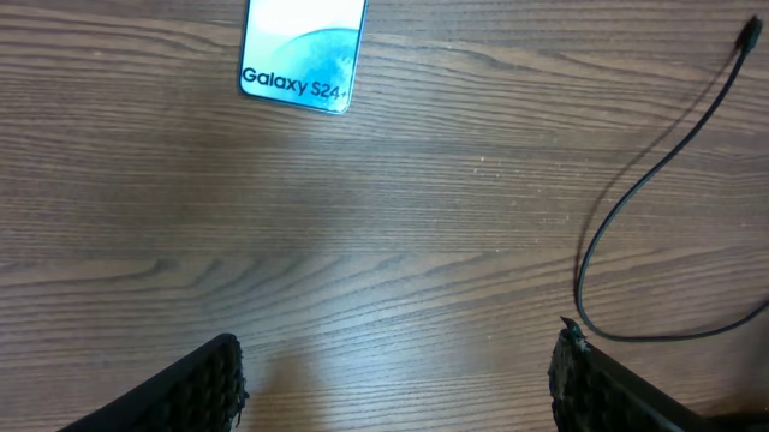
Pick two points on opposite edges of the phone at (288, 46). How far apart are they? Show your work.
True size ~ 7.5 cm
Endpoints: (243, 38), (357, 58)
Size in the image = sqrt((357 - 243)**2 + (58 - 38)**2) = 116 px
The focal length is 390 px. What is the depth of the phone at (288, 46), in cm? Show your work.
Distance = focal length * true size / size in the image = 390 * 7.5 / 116 = 25.2 cm
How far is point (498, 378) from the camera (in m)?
0.37
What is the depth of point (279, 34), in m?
0.25
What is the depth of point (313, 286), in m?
0.31
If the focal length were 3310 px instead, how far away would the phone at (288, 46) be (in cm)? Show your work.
Distance = focal length * true size / size in the image = 3310 * 7.5 / 116 = 214.0 cm
